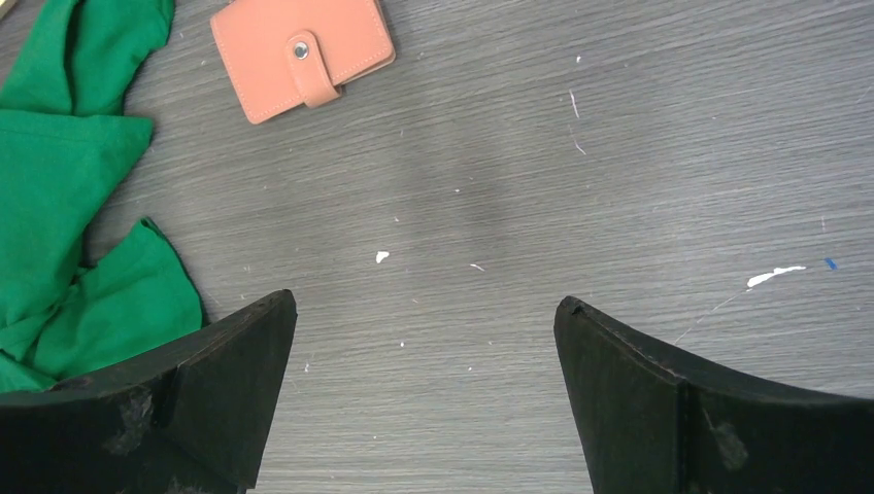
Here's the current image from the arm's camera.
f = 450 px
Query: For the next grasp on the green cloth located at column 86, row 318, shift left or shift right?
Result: left
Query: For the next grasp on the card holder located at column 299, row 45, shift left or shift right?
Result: left
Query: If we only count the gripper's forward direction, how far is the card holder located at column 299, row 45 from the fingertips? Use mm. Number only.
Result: 185
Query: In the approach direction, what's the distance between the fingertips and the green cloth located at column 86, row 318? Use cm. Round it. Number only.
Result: 10
